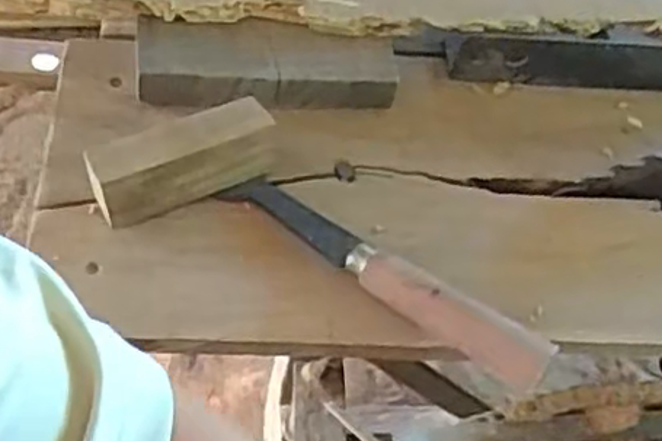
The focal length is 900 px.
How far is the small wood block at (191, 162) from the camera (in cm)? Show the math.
Endpoints: (92, 192), (275, 128)
Physical size ≈ 13.1 cm
Size in pixels = sqrt((275 - 92)^2 + (192 - 128)^2) = 194 px
Depth = focal length * physical size / size in pixels = 900 * 13.1 / 194 = 60.8 cm
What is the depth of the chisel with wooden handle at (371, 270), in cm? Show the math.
Endpoints: (230, 189), (545, 372)
Physical size ≈ 23.3 cm
Size in pixels = sqrt((545 - 230)^2 + (372 - 189)^2) = 364 px
Depth = focal length * physical size / size in pixels = 900 * 23.3 / 364 = 57.6 cm
